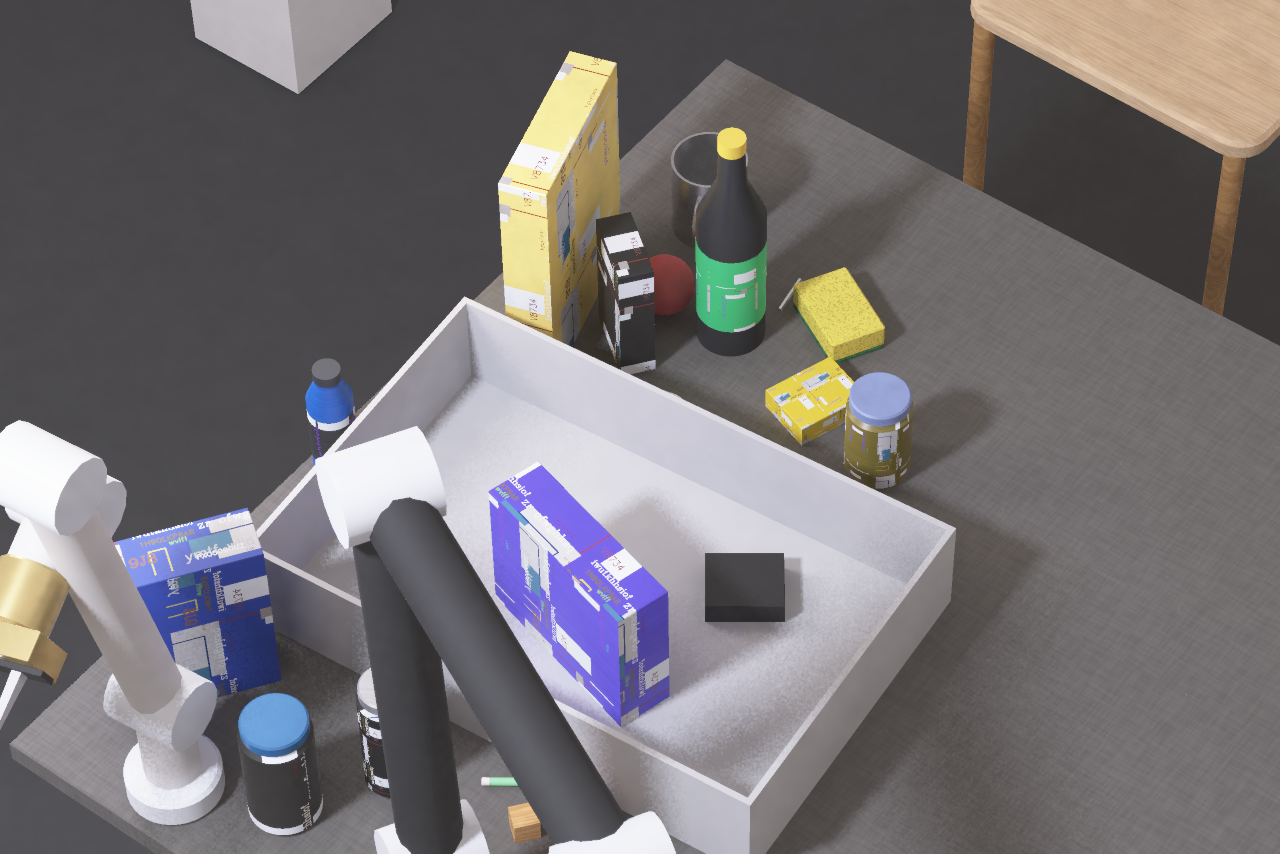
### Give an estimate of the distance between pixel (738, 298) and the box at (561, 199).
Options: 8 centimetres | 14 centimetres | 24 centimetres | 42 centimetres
24 centimetres

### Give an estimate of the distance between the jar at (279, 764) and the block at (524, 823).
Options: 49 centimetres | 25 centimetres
25 centimetres

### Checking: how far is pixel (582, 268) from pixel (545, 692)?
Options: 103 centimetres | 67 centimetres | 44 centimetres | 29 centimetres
103 centimetres

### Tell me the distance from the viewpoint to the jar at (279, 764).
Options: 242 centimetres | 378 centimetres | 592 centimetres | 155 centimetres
378 centimetres

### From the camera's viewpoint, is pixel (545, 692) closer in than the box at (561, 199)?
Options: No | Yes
Yes

